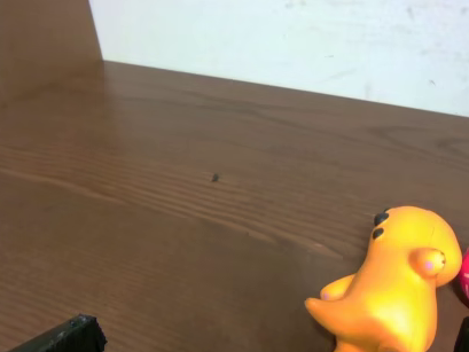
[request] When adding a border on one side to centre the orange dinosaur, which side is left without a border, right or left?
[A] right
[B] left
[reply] B
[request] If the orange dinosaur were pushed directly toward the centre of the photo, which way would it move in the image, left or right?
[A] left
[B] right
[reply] A
